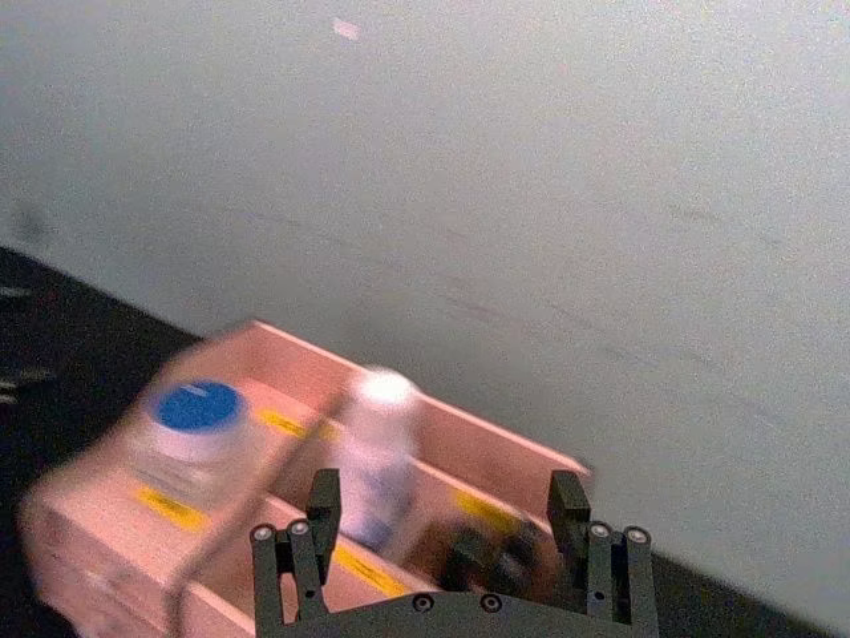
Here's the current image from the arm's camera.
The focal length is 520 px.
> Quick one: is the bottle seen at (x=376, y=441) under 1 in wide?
no
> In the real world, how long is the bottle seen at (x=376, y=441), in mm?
101 mm
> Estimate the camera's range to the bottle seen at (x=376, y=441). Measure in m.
0.27 m
